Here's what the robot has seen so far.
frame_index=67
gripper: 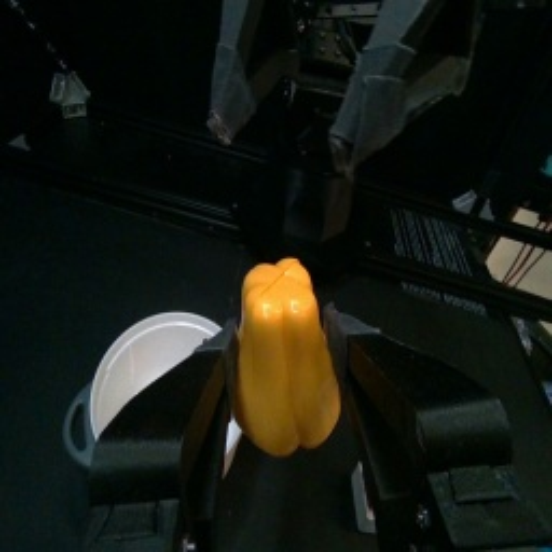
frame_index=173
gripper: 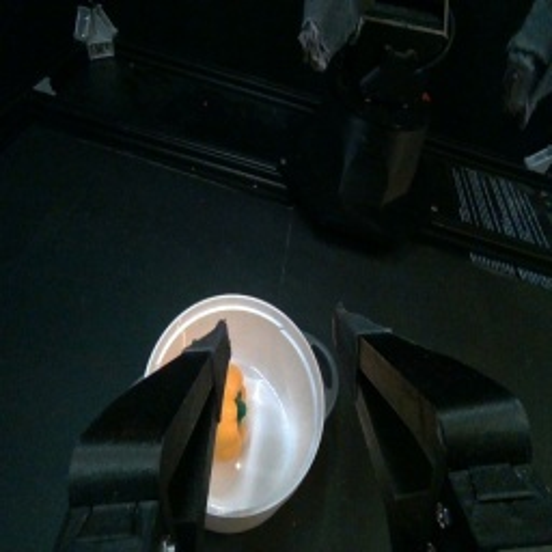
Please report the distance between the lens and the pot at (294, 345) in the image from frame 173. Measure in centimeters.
24.8cm

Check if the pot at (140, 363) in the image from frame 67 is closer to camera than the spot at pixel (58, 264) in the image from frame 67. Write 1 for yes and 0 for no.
1

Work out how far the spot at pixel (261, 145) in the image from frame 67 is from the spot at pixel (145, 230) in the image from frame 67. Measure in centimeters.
28.5cm

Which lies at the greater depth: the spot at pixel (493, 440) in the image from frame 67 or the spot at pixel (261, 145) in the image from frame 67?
the spot at pixel (261, 145) in the image from frame 67

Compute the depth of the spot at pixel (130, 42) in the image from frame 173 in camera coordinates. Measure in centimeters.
58.2cm

